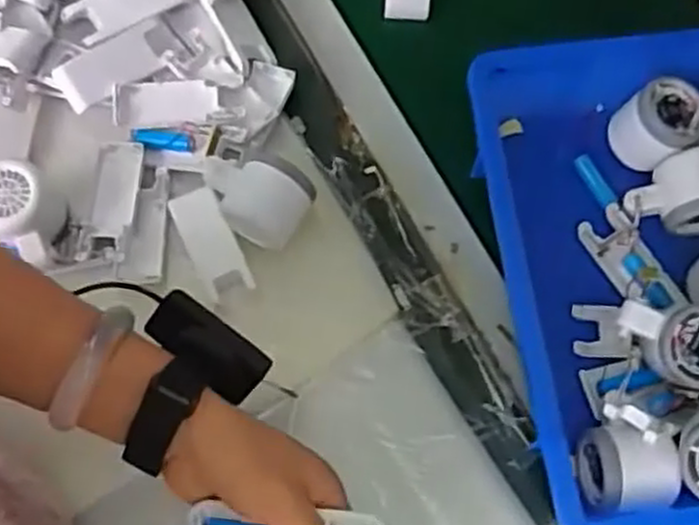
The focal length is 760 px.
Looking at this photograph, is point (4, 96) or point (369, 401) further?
point (4, 96)

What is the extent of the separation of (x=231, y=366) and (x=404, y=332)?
0.206 metres

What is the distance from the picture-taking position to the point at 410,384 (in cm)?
56.9

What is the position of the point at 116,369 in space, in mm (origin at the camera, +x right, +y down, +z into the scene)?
(-117, 54, 377)

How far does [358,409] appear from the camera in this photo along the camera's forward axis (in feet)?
1.828

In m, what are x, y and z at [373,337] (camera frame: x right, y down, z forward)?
(0.018, 0.058, 0.582)

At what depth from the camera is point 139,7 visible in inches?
25.94

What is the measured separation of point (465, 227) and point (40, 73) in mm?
366

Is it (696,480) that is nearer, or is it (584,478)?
(696,480)

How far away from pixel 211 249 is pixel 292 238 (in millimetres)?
64

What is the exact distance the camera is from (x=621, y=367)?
571 millimetres

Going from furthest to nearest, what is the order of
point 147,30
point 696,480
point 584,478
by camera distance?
1. point 147,30
2. point 584,478
3. point 696,480

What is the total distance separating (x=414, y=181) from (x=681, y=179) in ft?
0.682

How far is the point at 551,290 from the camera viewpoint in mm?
599

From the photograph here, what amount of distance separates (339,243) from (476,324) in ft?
0.411

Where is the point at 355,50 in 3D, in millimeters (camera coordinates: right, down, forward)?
(5, -184, 692)

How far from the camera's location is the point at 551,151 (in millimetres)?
641

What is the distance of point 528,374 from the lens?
1.906 ft

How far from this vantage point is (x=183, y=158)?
62.2 centimetres

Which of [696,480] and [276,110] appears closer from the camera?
[696,480]

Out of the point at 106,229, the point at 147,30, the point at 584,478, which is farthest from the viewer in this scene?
the point at 147,30

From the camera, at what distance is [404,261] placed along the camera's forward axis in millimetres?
611

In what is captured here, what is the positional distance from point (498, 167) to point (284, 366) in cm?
23.5
